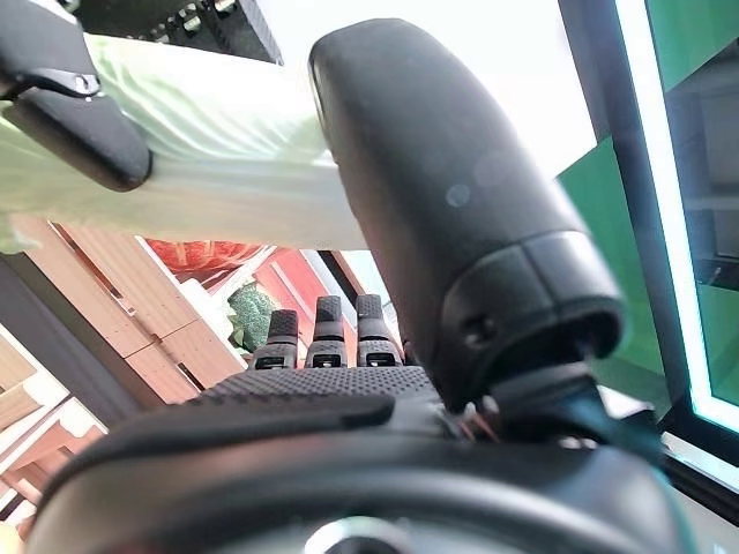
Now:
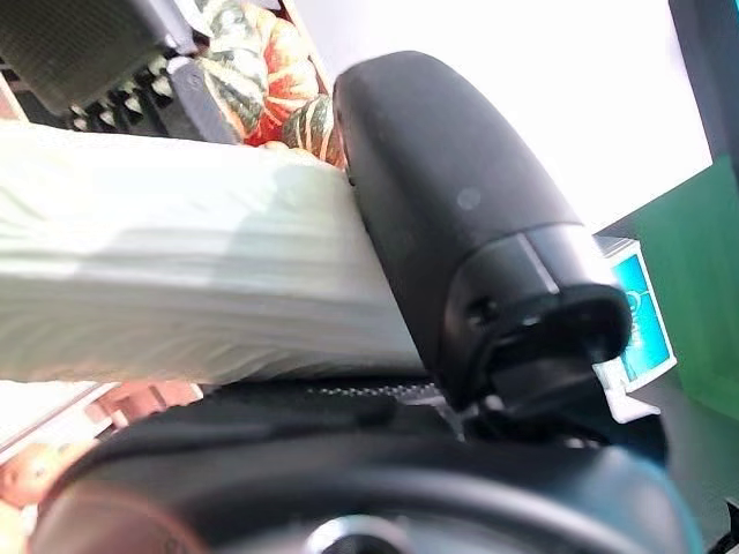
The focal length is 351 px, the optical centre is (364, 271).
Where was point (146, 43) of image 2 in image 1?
out of view
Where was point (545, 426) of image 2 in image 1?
on the gripper
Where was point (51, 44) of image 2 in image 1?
out of view
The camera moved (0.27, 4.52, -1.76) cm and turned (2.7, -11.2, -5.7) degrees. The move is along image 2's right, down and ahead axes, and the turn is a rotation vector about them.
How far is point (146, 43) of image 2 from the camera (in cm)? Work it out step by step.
Match in image 1: out of view, so can't triangulate
Depth by eye ≈ 14.0 cm
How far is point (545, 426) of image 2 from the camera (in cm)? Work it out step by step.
Match in image 1: it moves with the camera, so can't triangulate
Depth by eye ≈ 5.4 cm
